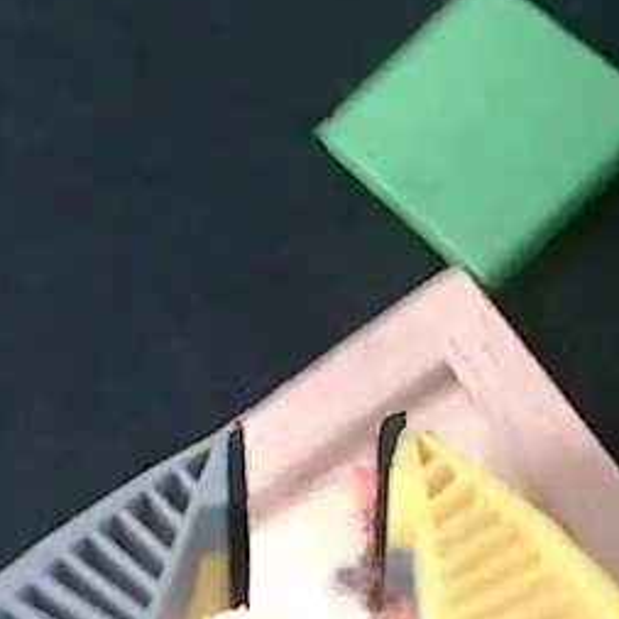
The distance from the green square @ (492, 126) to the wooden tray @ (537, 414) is 4.1 cm.
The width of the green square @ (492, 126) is 3.6 cm.
